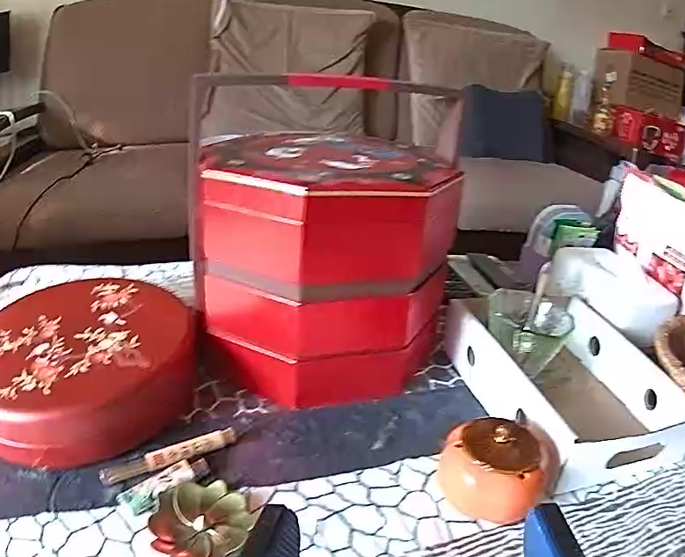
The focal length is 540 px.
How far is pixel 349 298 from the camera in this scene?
479 millimetres

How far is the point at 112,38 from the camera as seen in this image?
1.554 metres

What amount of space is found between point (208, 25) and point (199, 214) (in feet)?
4.428

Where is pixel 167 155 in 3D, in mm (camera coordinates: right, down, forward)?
(-481, -349, 1421)

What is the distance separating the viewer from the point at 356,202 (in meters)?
0.438

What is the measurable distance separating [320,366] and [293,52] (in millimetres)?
1382

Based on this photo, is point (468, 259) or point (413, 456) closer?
point (413, 456)

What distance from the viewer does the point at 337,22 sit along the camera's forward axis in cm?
164.1

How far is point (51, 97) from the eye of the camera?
5.079 feet

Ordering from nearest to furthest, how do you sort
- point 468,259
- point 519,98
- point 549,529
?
point 549,529
point 468,259
point 519,98

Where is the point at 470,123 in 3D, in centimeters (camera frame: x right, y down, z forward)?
(39.8, -51.5, 169.5)

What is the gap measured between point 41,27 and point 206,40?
0.659m

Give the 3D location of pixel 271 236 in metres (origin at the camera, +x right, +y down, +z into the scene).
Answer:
(-0.060, -0.036, 0.453)

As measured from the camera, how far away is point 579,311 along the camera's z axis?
2.084 feet

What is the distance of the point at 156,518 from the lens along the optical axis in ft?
1.204

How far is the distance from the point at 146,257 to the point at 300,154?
33.03 inches

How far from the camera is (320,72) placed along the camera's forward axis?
164.4 cm

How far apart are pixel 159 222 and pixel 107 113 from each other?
2.102 feet

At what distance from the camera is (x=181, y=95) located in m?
1.621

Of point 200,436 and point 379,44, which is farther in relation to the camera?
point 379,44

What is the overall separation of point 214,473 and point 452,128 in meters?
0.415

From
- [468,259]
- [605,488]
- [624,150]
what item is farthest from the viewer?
[624,150]

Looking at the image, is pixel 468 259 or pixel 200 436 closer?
pixel 200 436
